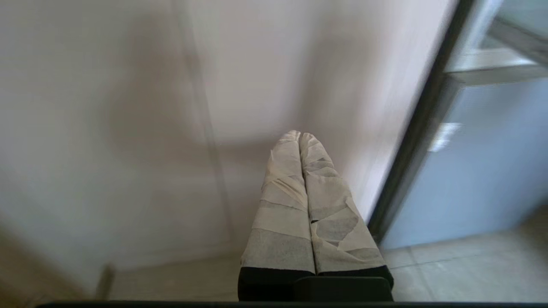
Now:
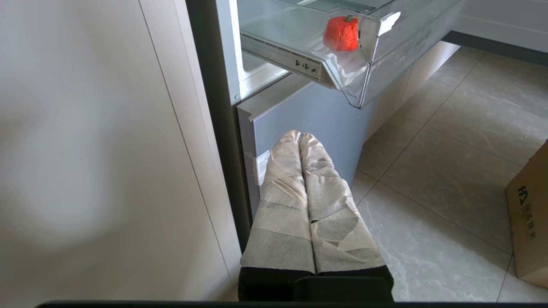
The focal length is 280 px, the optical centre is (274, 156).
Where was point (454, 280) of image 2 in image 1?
out of view
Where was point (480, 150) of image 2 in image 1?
out of view
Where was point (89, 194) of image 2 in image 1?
[253, 106]
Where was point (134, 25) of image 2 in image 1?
out of view
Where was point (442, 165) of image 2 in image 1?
out of view
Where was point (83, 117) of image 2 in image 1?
[272, 46]
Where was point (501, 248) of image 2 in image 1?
out of view
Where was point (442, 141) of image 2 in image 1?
out of view
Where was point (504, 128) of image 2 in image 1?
out of view
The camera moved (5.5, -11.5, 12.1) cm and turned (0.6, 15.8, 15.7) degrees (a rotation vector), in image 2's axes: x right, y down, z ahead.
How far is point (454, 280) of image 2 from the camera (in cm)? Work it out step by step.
Same point in image 1: out of view, so can't triangulate
Depth ≈ 108.5 cm
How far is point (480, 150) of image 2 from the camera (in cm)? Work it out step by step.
Same point in image 1: out of view, so can't triangulate
Depth ≈ 158.6 cm
